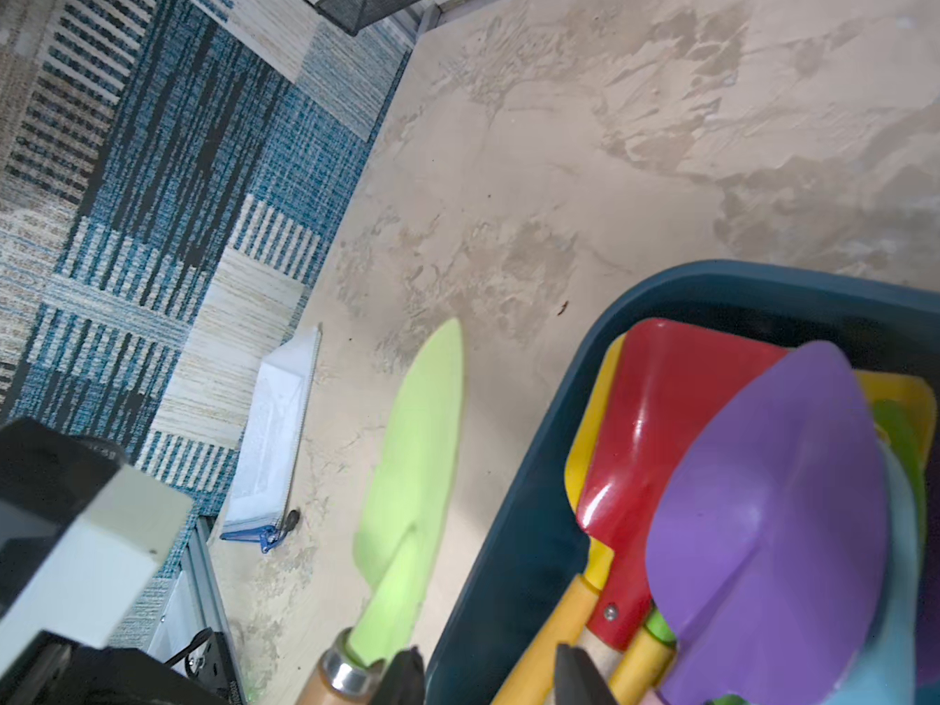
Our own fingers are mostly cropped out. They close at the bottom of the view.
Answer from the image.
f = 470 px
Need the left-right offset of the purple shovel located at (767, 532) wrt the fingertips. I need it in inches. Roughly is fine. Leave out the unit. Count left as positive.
-3
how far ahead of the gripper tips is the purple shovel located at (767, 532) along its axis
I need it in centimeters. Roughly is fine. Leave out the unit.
5
